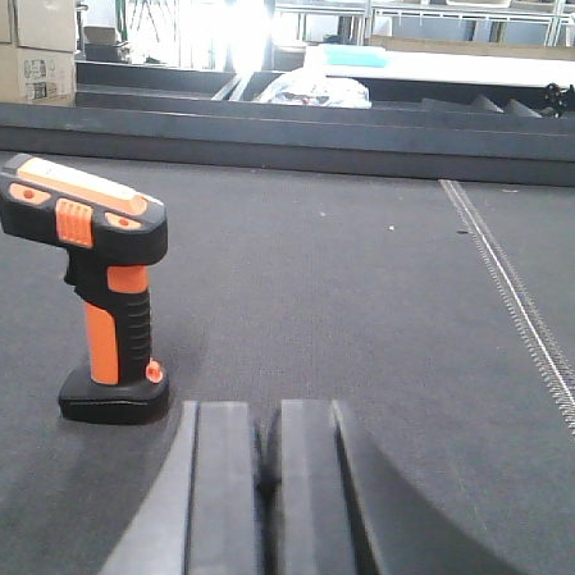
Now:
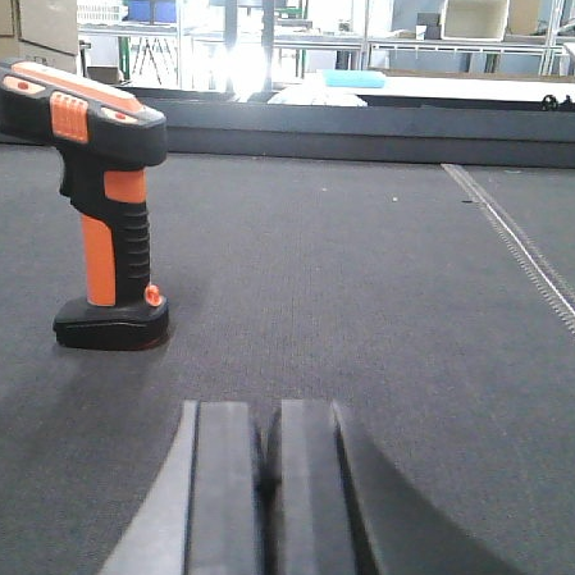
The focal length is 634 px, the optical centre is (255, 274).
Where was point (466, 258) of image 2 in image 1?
[459, 305]
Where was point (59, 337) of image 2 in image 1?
[64, 411]
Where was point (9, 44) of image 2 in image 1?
[7, 50]
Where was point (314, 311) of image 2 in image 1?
[309, 374]
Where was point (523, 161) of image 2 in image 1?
[520, 179]
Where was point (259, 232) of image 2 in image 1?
[257, 270]
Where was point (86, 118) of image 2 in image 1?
[90, 225]
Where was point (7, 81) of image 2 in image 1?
[12, 190]
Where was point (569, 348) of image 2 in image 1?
[551, 423]
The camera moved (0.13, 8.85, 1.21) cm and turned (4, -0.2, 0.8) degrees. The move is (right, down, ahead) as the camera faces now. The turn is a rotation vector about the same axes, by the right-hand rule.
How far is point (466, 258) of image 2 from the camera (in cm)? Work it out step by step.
Same point in image 1: (459, 305)
Lens distortion: small
Corrected for the turn = (459, 305) rotated by (-4, 0.2, -0.8) degrees = (463, 347)
Disparity in y = 347 − 258 = 89 px
Pixels from centre = 347 − 274 = 73 px
Depth = (focal length × move down − pixels from centre × move ahead) ÷ disparity = (634 × 8.85 − 73 × 1.21) ÷ 89 = (5610.9 − 88.33) ÷ 89 = 5522.57 ÷ 89 = 62.1 cm
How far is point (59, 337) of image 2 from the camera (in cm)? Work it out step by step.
Same point in image 1: (64, 411)
Lens distortion: small
Corrected for the turn = (64, 411) rotated by (-4, 0.2, -0.8) degrees = (65, 461)
Disparity in y = 461 − 337 = 124 px
Pixels from centre = 461 − 274 = 187 px
Depth = (focal length × move down − pixels from centre × move ahead) ÷ disparity = (634 × 8.85 − 187 × 1.21) ÷ 124 = (5610.9 − 226.27) ÷ 124 = 5384.63 ÷ 124 = 43.4 cm
